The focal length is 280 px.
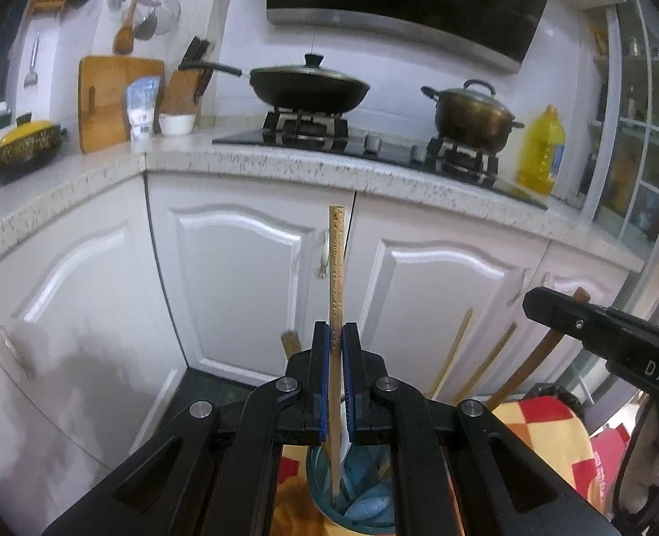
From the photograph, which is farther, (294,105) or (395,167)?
(294,105)

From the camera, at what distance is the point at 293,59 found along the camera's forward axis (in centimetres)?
78.8

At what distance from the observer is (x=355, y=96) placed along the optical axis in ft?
1.989

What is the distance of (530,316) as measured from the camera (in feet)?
0.421

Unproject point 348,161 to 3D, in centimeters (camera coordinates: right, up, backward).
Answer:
(3.3, 18.2, -44.9)

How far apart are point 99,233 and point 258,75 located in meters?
0.500

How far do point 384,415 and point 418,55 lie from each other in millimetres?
1089

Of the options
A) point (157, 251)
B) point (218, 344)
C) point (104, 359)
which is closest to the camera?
point (104, 359)

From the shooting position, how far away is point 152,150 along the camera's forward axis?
0.444 meters

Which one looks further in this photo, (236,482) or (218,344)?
(218,344)

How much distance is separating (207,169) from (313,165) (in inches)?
7.81

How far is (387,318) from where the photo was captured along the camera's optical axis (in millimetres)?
613

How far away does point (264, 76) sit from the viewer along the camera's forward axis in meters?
0.527

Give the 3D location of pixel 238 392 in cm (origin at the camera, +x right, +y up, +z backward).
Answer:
(-30.5, -41.6, -82.3)

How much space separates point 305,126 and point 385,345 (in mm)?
605

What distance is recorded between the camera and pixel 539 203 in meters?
0.490

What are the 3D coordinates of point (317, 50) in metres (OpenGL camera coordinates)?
(-0.045, 0.781, -0.766)

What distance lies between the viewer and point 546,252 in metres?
0.480

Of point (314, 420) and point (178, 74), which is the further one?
point (178, 74)

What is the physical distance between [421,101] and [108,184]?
985mm

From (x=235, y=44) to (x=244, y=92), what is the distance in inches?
8.77

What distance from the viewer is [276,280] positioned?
1.928 feet

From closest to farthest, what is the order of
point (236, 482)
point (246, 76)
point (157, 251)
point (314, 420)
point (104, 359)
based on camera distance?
point (236, 482), point (314, 420), point (104, 359), point (157, 251), point (246, 76)
